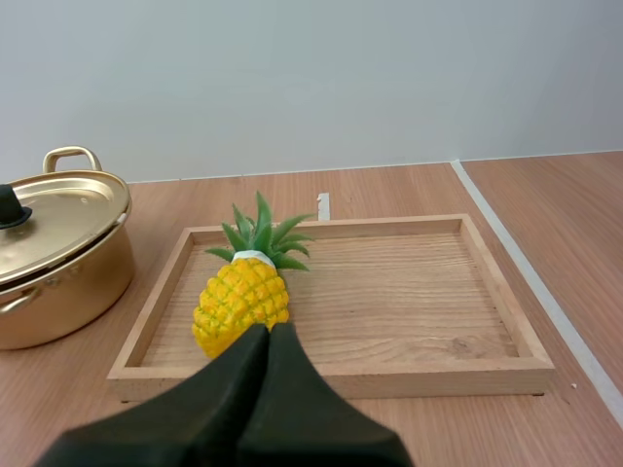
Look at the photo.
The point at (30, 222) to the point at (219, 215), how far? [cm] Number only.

17.4

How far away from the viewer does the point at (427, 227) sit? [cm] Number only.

33.9

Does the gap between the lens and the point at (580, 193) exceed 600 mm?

No.

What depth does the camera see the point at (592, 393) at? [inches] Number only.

8.7

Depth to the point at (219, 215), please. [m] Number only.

0.417

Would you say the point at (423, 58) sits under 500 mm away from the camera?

Yes.

